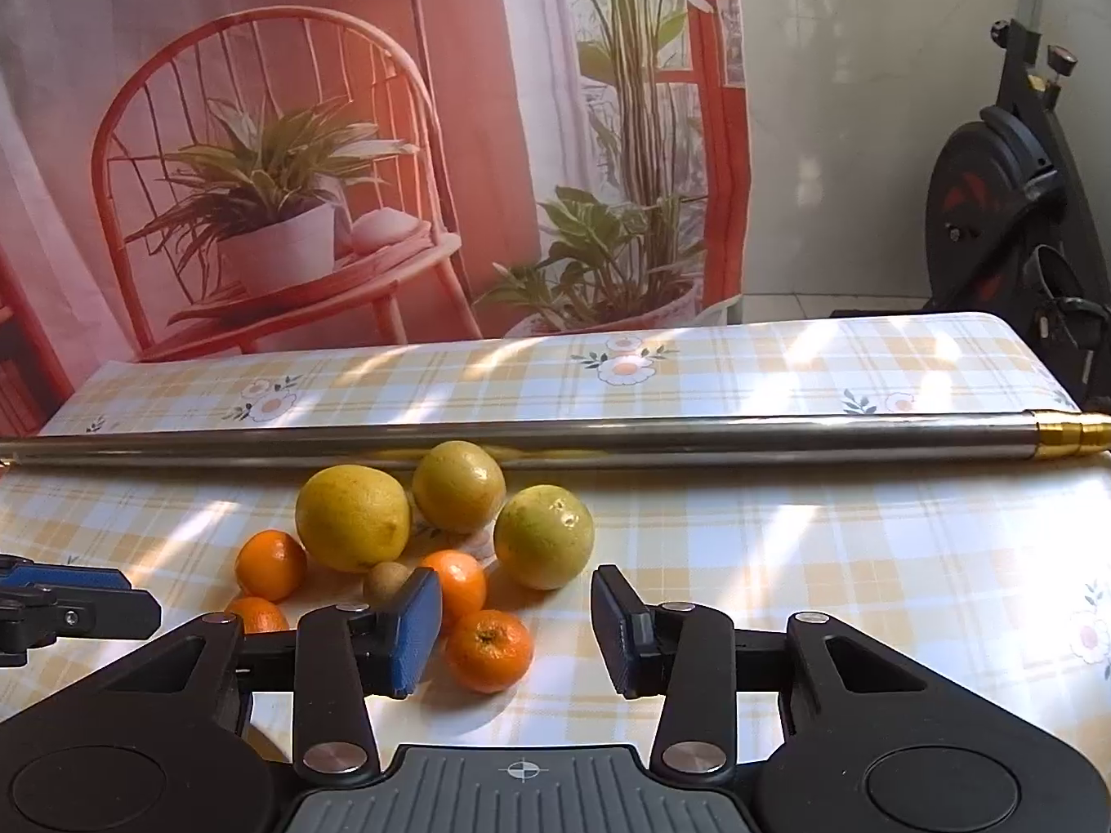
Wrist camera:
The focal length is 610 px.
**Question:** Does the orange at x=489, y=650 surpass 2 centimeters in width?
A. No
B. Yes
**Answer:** B

